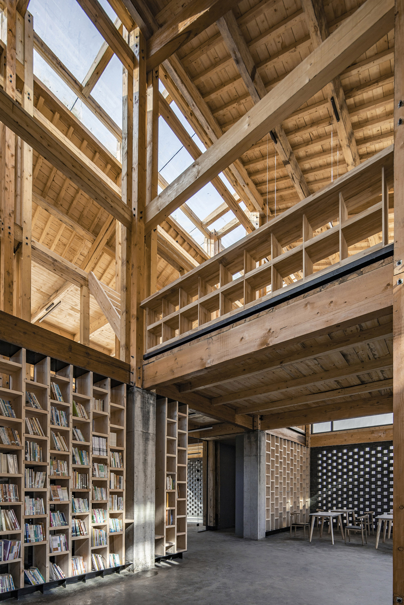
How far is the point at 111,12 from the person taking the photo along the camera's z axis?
277 inches

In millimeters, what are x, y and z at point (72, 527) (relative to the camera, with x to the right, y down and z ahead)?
(-1450, 2525, 5000)

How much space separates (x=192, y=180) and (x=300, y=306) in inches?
102

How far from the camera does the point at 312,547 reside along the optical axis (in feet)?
27.4

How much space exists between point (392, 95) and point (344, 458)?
8.78 m

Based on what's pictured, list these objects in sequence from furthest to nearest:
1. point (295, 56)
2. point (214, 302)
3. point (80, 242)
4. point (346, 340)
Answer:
1. point (80, 242)
2. point (295, 56)
3. point (214, 302)
4. point (346, 340)

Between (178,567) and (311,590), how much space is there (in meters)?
1.93

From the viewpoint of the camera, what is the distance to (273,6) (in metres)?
6.16

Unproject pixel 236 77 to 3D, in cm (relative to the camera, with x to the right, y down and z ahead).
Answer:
(58, -379, 751)

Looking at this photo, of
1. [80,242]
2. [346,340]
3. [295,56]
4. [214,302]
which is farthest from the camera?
[80,242]

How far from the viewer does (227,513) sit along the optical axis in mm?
11352

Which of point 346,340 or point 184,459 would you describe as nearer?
point 346,340

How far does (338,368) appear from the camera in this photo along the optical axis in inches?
244

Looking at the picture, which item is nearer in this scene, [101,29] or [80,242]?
[101,29]

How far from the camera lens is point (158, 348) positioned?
6.14 metres

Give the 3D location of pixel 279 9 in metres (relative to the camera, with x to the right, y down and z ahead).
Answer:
(1.07, -4.06, 6.19)

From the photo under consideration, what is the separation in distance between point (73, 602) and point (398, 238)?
176 inches

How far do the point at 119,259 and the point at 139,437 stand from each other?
2.72 meters

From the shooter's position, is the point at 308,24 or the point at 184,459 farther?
the point at 184,459

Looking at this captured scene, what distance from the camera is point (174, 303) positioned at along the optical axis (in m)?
6.55

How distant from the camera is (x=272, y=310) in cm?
458

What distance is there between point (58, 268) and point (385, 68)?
6.11 metres

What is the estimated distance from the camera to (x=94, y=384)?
593 centimetres
